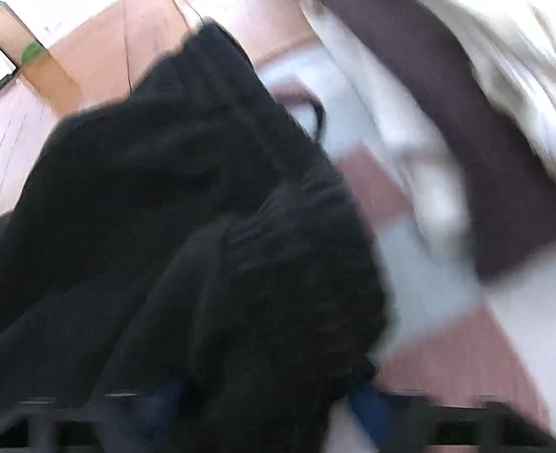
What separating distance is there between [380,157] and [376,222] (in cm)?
5.1

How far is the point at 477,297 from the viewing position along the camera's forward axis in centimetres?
16.3

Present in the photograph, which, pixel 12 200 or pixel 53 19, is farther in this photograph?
pixel 53 19

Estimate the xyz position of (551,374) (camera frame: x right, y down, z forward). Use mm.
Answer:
(121, 57, 129)

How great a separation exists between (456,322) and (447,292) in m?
0.02

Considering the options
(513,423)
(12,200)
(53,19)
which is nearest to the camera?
(513,423)

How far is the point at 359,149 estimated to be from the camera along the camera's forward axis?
24.6cm

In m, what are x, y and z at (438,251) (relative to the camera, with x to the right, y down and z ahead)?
(0.079, 0.010, 0.180)

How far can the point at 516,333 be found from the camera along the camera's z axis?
0.481 ft

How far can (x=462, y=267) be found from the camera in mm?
175

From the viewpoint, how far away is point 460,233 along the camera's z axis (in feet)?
0.56

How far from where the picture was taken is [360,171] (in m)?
0.23

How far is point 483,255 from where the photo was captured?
0.17 m

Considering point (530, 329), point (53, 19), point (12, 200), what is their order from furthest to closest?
1. point (53, 19)
2. point (12, 200)
3. point (530, 329)

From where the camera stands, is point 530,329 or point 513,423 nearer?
point 513,423

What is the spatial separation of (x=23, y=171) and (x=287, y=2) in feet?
1.47

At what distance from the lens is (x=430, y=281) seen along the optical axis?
0.581 ft

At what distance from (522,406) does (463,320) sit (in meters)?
0.05

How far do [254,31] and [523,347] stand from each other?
0.44 m

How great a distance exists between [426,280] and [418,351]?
1.42 inches

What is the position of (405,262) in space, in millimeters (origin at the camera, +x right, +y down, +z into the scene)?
(64, 16, 188)

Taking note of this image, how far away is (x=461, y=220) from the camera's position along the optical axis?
17.0 centimetres
